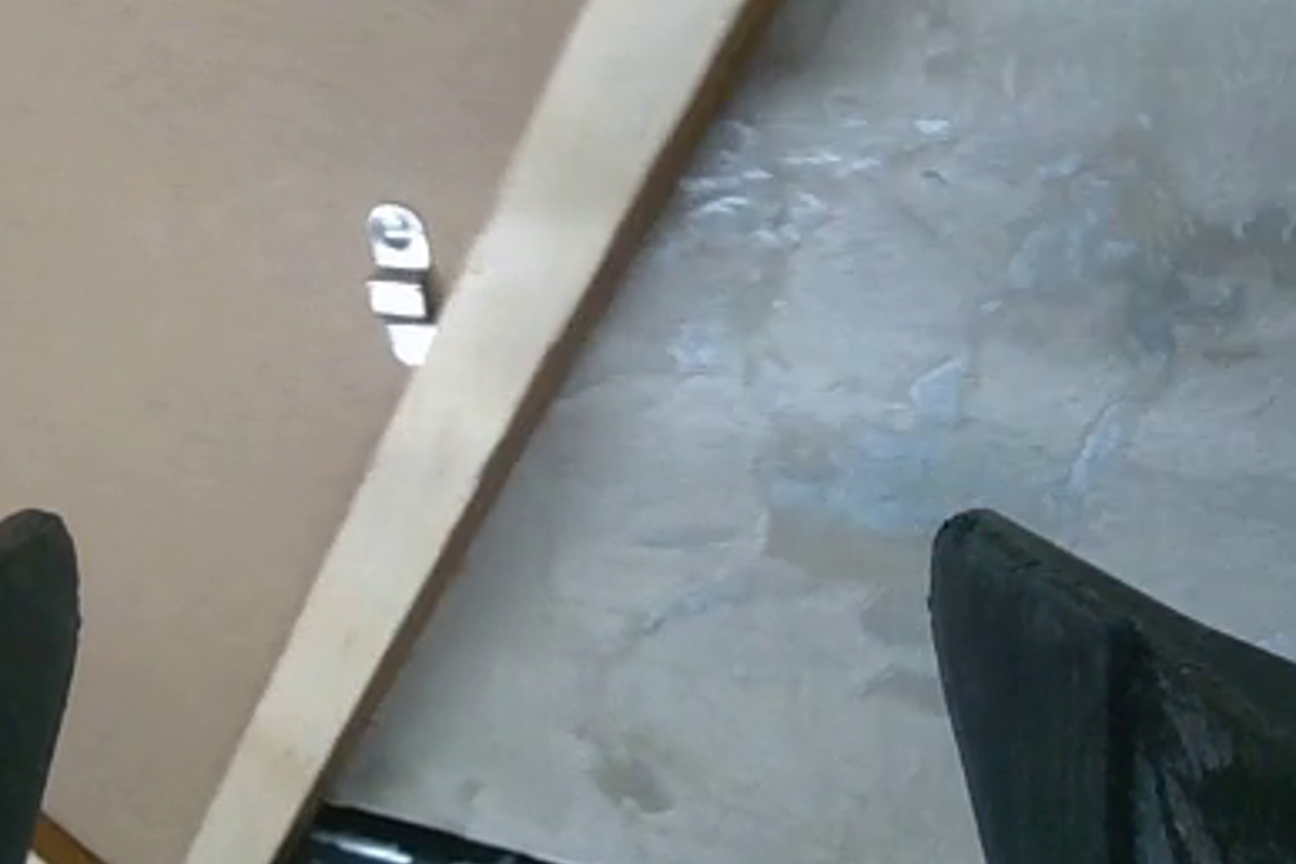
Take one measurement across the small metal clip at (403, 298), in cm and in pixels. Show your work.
True size ≈ 2.3 cm
Opposite edges: (403, 209), (403, 363)
Apparent size = 363 − 209 = 154 px
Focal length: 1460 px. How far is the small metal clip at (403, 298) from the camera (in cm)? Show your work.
Distance = focal length × true size / apparent size = 1460 × 2.3 / 154 = 21.8 cm
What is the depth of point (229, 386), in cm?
22.8
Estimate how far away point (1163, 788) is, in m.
0.098
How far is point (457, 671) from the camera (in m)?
0.242
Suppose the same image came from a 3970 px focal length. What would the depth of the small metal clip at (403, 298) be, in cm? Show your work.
Distance = focal length × true size / apparent size = 3970 × 2.3 / 154 = 59.3 cm
